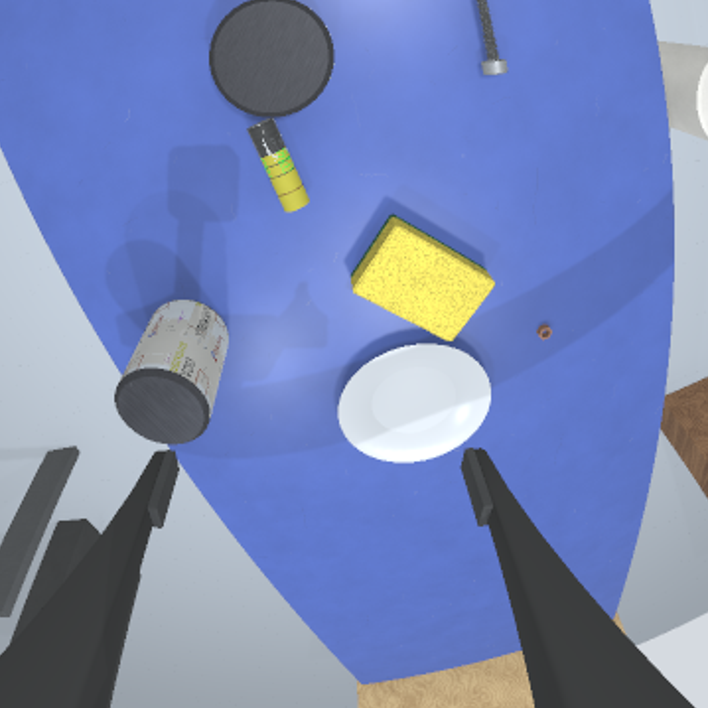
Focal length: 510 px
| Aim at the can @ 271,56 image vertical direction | Up |
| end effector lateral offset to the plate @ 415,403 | Right: 0.096 metres |
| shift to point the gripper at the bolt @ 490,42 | Right: 0.125 metres, then up: 0.110 metres |
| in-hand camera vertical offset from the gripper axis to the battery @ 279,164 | Up: 0.014 metres |
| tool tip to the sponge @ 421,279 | 0.297 metres |
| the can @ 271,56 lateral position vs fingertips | Left: 0.031 metres |
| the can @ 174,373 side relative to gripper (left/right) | Left |
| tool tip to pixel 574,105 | 0.372 metres |
